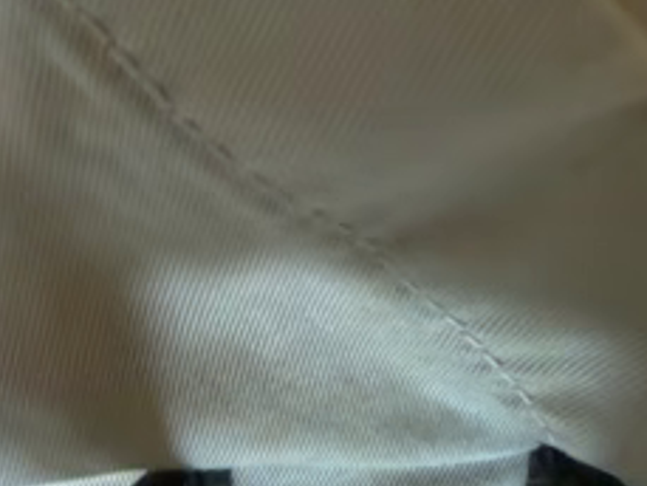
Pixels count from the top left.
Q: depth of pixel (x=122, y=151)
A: Around 6.9 cm
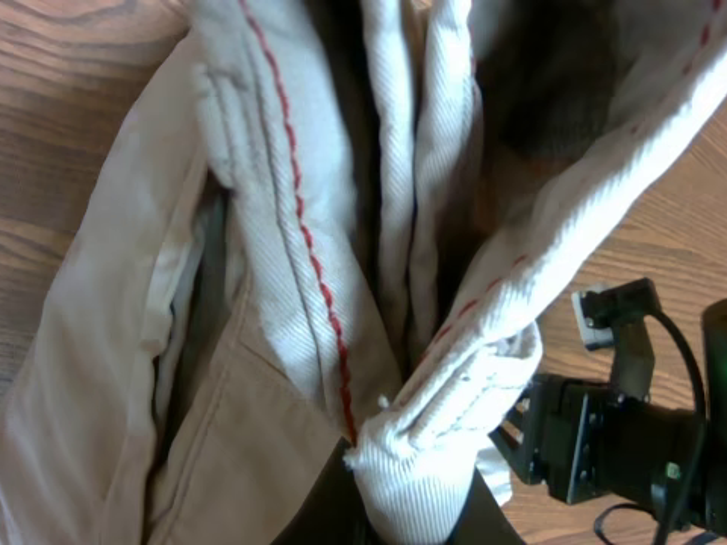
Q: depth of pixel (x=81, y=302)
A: Around 24.5 cm
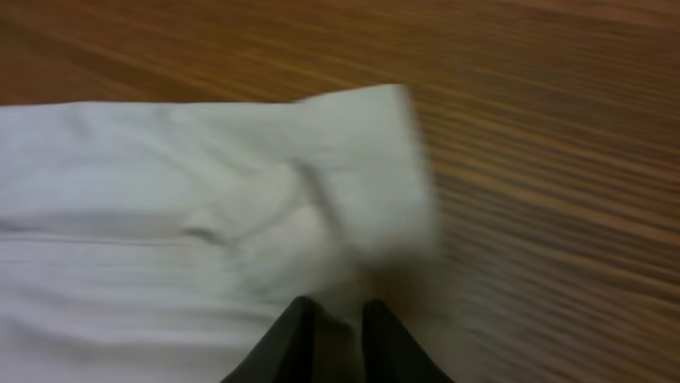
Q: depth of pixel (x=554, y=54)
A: Around 13.2 cm
